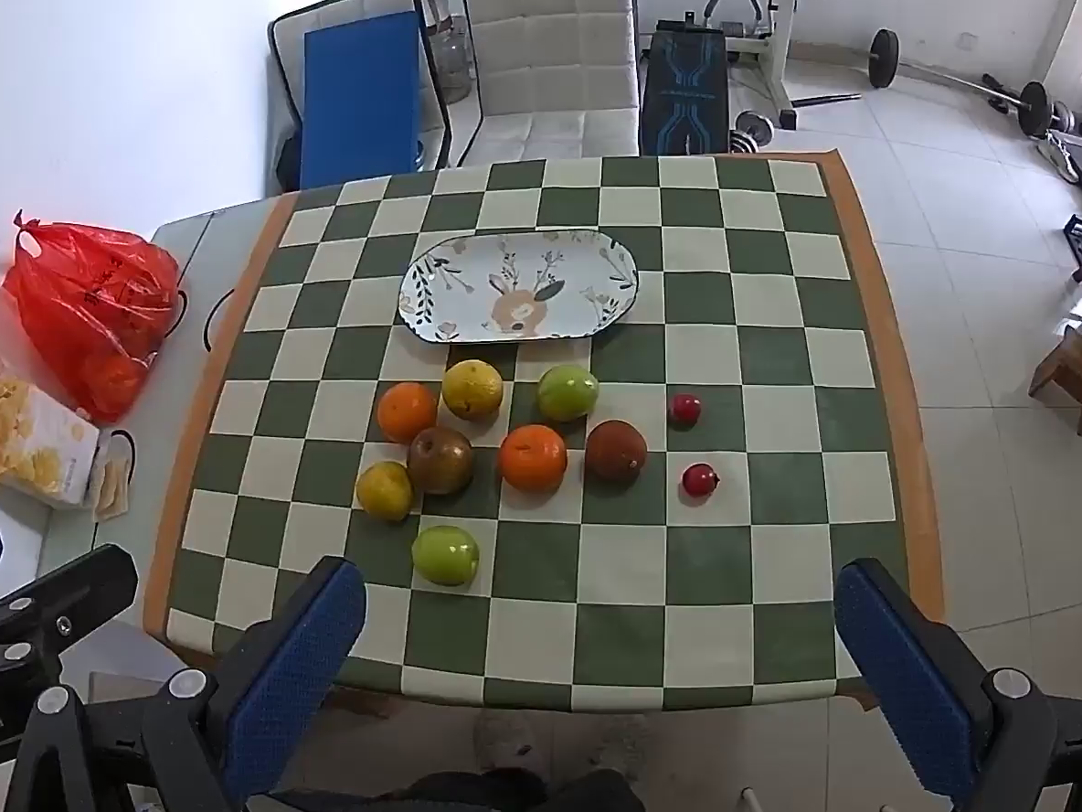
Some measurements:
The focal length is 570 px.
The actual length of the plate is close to 27.1 cm.
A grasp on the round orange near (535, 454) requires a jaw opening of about 6.2 cm.
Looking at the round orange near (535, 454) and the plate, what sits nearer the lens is the round orange.
